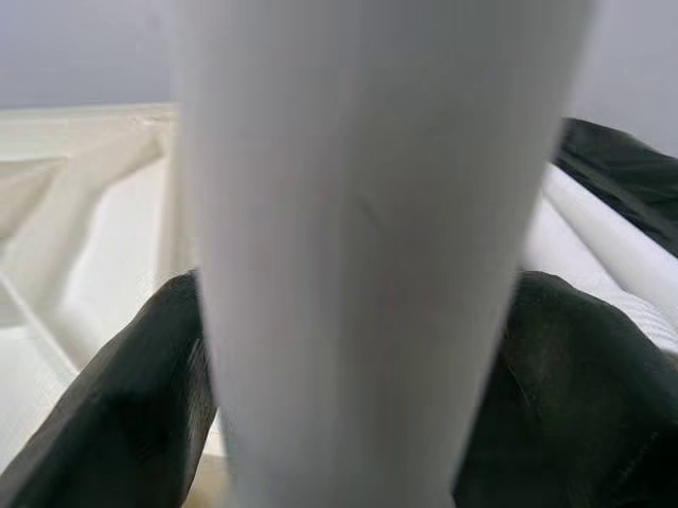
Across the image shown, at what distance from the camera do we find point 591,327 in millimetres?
66

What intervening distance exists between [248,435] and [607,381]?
0.05 metres

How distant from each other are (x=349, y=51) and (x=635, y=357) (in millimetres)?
62

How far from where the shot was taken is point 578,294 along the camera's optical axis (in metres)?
0.07

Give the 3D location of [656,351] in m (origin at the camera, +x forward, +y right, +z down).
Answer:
(0.062, 0.046, 0.015)

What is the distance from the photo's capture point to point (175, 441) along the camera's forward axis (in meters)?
0.06

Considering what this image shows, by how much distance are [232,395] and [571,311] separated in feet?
0.19

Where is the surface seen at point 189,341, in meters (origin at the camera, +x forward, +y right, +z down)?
(0.063, -0.022, 0.014)

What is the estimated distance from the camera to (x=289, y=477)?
0.06 meters

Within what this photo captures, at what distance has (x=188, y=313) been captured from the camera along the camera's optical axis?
0.07 meters

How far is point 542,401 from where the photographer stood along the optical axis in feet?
0.24

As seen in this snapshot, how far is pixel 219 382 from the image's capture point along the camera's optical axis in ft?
0.23

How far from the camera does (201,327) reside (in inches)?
2.59

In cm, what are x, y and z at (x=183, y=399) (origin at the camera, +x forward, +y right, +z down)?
(6.2, -2.2, 2.2)

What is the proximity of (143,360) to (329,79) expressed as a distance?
50 mm

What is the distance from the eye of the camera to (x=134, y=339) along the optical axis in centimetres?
6.3

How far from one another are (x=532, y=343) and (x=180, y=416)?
0.194 ft
